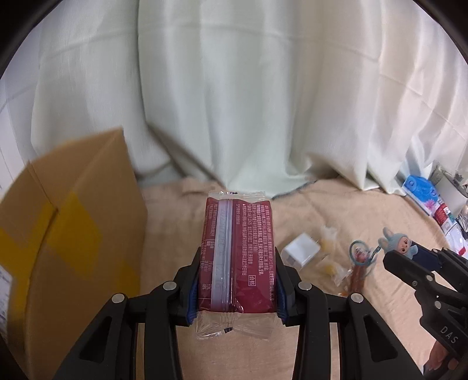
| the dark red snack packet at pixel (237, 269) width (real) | 3.9 cm |
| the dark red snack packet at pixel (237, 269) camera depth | 8.7 cm |
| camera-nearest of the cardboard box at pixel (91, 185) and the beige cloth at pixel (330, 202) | the cardboard box |
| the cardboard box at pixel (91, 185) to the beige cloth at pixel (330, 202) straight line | 38.6 cm |
